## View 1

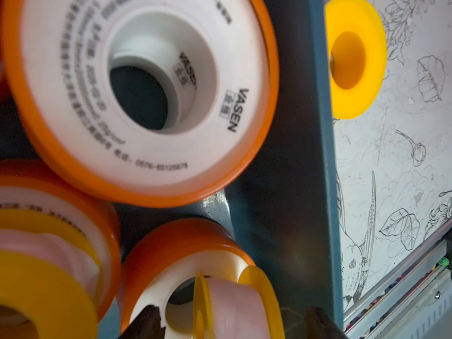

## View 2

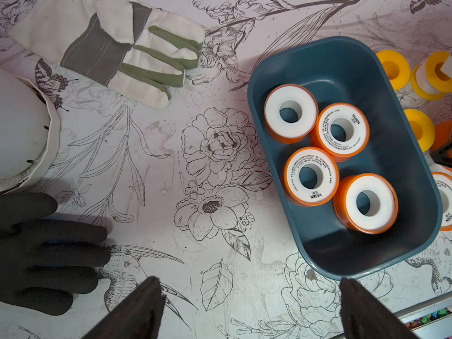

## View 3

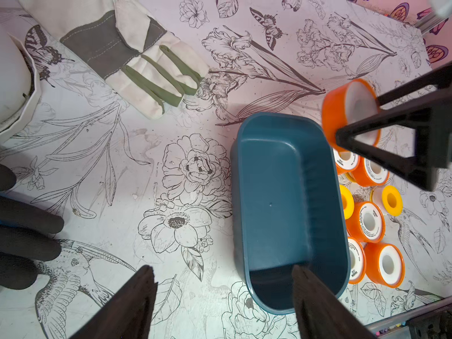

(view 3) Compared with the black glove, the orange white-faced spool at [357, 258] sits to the right in the photo.
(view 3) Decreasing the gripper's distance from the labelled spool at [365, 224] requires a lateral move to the right.
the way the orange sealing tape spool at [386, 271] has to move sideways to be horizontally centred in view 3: left.
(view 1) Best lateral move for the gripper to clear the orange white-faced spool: right.
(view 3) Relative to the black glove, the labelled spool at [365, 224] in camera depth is farther.
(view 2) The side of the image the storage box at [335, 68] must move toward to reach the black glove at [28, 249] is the left.
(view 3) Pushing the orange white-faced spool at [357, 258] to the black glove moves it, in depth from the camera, closer
